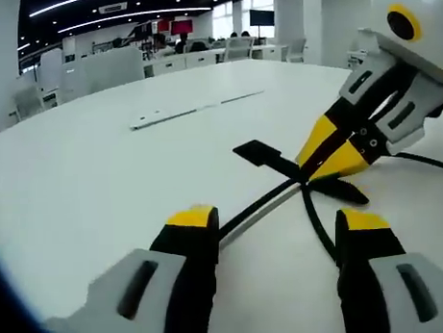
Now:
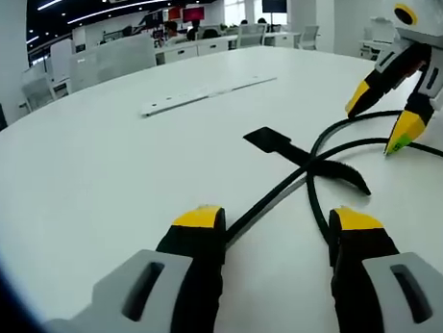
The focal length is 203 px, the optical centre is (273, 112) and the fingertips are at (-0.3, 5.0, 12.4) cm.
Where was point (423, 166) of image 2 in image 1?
[417, 174]
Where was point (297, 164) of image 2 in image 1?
[287, 175]
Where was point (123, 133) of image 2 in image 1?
[112, 145]
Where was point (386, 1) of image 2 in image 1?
[376, 8]
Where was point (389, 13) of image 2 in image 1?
[377, 23]
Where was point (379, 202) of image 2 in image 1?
[378, 208]
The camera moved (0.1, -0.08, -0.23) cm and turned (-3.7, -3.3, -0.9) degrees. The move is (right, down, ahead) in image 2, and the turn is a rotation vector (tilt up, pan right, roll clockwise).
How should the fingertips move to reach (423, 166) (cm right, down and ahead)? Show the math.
Same point in image 1: (417, 174)
Lens distortion: too large to triangulate
Depth by eye ≈ 15.7 cm
Right of the camera ≈ 15.0 cm
Down from the camera ≈ 5.3 cm
From the fingertips = (right, down, depth) - fingertips = (15.0, 5.3, 15.7) - (-0.3, 5.0, 12.4) = (15.3, 0.3, 3.3) cm
Between the fingers? no
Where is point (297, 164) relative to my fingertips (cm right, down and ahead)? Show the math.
Same point in image 1: (287, 175)
Lens distortion: small
Without the rotation = (287, 175) rotated by (3.7, 3.3, 0.9) degrees = (298, 161)
Parallax in y = 161 - 164 = -3 px, too small to triangulate
Depth by eye ≈ 18.1 cm
Right of the camera = (x - centre x) × depth / focal length = (297 - 273) × 18.1 / 203 = 2.1 cm
Down from the camera = (y - centre y) × depth / focal length = (164 - 112) × 18.1 / 203 = 4.6 cm
From the fingertips = (right, down, depth) - fingertips = (2.1, 4.6, 18.1) - (-0.3, 5.0, 12.4) = (2.4, -0.4, 5.7) cm
Between the fingers? no
